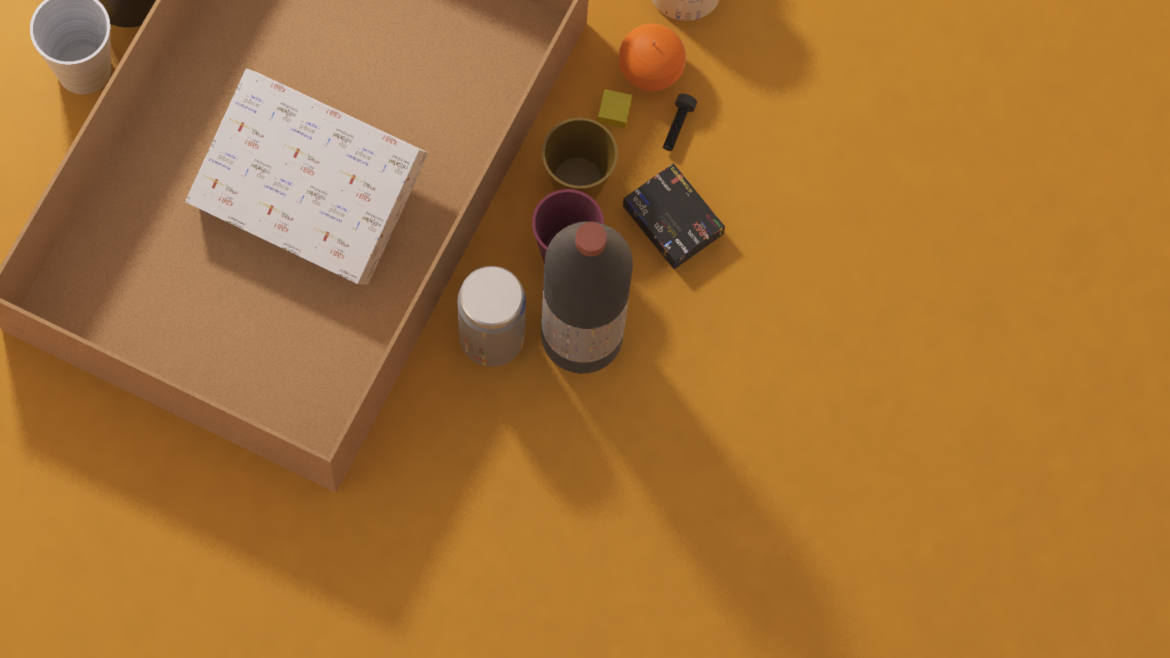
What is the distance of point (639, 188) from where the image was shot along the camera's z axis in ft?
10.549

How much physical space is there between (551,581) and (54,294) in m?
0.615

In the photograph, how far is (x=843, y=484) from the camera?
3.148 m

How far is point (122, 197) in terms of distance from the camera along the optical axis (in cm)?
322.0

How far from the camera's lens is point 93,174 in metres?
3.218

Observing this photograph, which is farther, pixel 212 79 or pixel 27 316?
pixel 212 79

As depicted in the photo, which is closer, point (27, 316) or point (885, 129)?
point (27, 316)

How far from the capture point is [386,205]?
3139 mm

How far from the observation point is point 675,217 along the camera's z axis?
10.520ft

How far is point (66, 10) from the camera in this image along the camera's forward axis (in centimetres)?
320.1

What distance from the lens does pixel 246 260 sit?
126.08 inches

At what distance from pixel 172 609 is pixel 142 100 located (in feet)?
1.866

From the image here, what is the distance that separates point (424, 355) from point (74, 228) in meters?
0.403

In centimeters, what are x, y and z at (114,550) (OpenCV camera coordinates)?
(-48.9, 23.1, 310.3)

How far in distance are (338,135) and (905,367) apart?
652mm

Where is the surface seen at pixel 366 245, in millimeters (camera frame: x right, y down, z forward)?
(-230, -88, 3142)

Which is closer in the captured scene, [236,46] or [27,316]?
[27,316]
